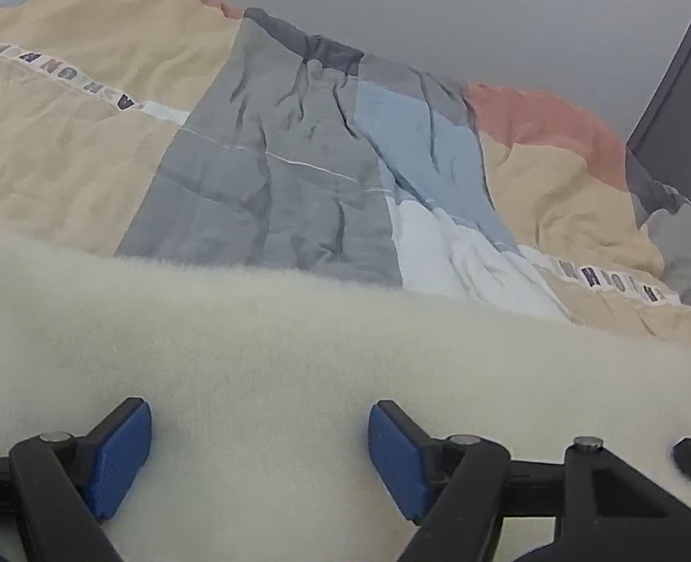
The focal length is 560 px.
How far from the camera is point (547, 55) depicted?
5.218 ft

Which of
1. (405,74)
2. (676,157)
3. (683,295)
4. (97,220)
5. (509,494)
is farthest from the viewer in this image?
(676,157)

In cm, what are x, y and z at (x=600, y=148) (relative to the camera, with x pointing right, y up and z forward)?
(32.9, 16.4, 65.0)

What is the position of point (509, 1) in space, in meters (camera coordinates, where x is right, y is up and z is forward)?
(0.515, 0.820, 1.484)

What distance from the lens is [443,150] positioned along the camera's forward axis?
0.545 meters

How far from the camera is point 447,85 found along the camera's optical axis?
68.1 cm

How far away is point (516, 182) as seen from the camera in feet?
1.807

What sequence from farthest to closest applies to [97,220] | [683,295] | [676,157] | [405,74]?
1. [676,157]
2. [405,74]
3. [683,295]
4. [97,220]

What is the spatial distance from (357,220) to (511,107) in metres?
0.411

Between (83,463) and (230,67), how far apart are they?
0.469 meters

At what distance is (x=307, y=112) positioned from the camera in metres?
0.485

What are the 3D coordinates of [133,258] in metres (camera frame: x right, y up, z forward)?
(-0.099, 0.011, 0.252)

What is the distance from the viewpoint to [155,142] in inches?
13.56

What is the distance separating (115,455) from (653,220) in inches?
27.73

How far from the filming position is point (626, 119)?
5.709ft

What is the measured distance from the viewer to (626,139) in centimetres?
179.7

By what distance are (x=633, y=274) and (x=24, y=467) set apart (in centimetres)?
54.5

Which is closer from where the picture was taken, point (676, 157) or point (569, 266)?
point (569, 266)

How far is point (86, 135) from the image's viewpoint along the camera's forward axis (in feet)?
1.036

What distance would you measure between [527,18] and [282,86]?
133.7cm

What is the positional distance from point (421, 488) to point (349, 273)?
21.1 centimetres

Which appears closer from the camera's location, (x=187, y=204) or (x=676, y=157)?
(x=187, y=204)
